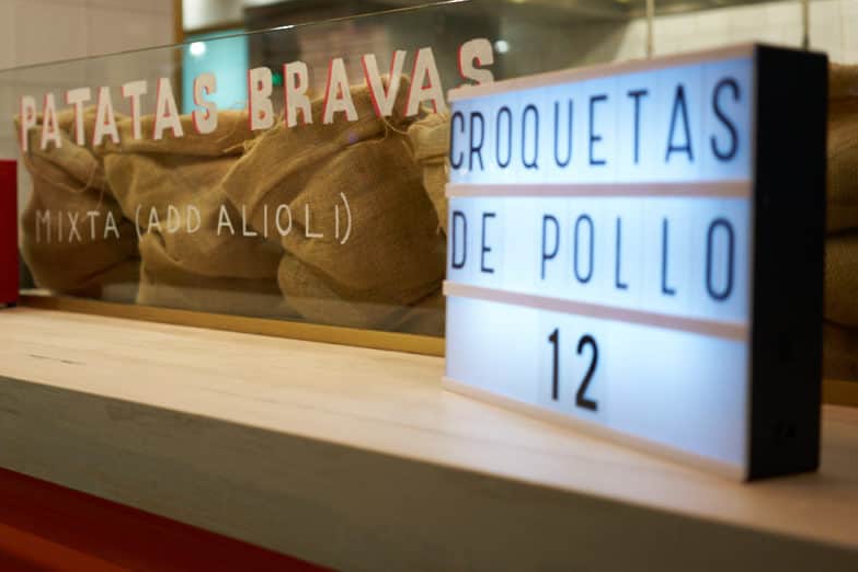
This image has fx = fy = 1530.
In reality, the light box sign at [648, 251] is 11.2 in wide.
